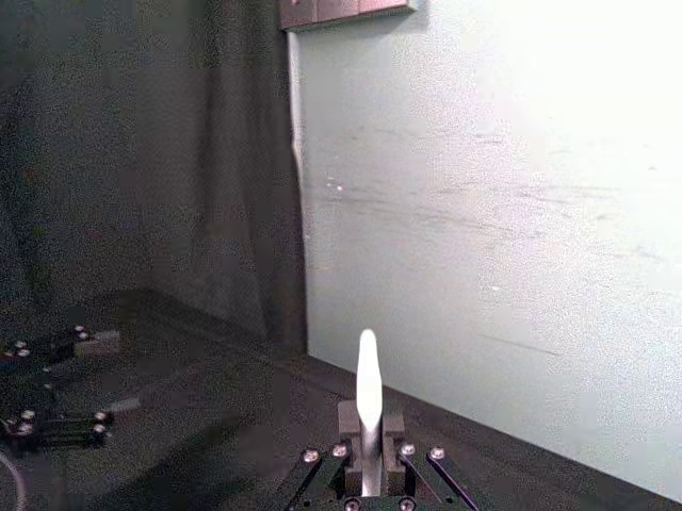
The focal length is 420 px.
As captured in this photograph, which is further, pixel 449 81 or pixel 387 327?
pixel 387 327

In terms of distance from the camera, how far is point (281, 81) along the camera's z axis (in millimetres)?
826

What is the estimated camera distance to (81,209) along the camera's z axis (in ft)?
2.356

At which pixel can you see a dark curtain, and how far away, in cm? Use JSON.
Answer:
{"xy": [161, 160], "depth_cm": 77.4}

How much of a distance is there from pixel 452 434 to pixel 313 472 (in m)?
0.335

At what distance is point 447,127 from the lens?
2.267 ft

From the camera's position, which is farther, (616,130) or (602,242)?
(602,242)

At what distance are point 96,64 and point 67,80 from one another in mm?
51

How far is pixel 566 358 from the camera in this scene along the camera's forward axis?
2.192 feet

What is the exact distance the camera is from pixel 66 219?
709 mm

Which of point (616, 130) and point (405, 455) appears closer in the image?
point (405, 455)

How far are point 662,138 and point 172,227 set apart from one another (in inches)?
31.62

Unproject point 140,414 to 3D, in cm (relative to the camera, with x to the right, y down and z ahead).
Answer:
(-21.7, 17.2, 45.2)

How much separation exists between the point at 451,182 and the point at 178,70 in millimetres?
522

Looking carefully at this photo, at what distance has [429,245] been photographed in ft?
2.499

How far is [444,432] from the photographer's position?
0.419m

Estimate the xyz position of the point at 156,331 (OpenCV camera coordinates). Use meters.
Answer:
(-0.285, 0.116, 0.645)

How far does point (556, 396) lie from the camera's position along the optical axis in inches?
27.24
